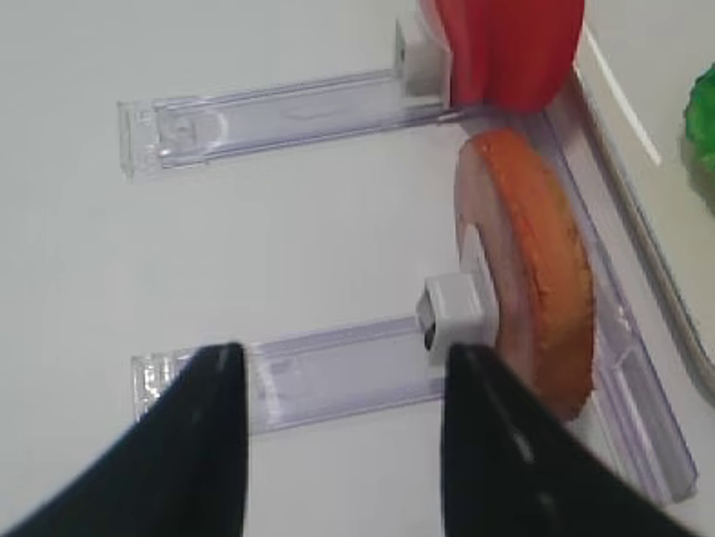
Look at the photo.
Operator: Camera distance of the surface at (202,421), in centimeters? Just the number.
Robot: 9.5
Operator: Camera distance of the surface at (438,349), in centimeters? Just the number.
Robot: 31.1
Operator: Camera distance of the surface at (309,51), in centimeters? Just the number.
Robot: 41.3
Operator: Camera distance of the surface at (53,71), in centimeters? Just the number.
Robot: 41.1
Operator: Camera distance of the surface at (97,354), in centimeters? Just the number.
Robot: 33.9
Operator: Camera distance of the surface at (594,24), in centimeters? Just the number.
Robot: 41.6
